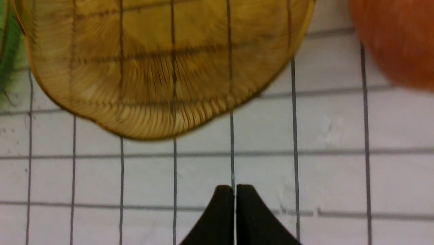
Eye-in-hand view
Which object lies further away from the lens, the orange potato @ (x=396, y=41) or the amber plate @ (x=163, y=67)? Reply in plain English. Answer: Farther: the amber plate
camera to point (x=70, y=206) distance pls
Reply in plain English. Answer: The depth is 27.5 cm.
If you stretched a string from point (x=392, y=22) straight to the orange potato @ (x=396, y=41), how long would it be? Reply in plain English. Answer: Estimated: 1.1 cm.
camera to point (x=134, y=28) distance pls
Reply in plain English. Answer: It's roughly 26.9 cm from the lens.
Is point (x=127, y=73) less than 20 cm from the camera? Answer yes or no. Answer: No
